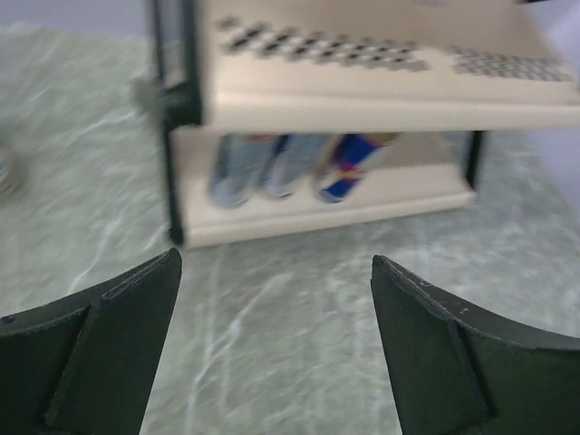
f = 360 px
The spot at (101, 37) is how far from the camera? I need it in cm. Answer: The spot at (101, 37) sits about 50.1 centimeters away.
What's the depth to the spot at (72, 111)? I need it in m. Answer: I'd estimate 0.435 meters.
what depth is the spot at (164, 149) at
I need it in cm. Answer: It's roughly 36.0 centimeters from the lens.
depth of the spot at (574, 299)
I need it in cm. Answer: About 59.3 centimeters.
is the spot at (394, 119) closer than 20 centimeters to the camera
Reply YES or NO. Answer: NO.
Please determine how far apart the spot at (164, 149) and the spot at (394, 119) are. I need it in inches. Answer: 8.8 inches or so.
